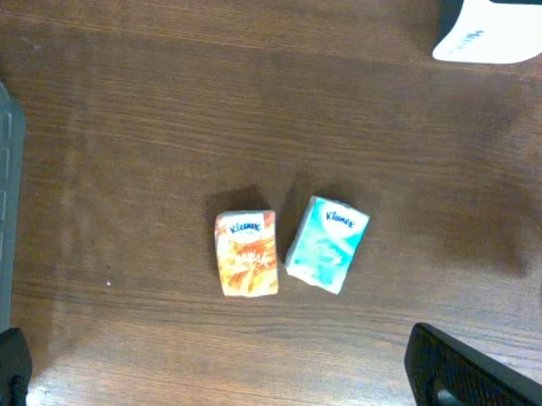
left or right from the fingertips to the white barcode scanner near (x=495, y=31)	Right
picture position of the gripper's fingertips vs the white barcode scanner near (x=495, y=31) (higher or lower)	Lower
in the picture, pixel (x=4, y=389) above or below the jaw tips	Below
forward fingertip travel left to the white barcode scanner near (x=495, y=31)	27 cm
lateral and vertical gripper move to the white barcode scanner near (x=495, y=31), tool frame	Right: 22 cm / up: 7 cm
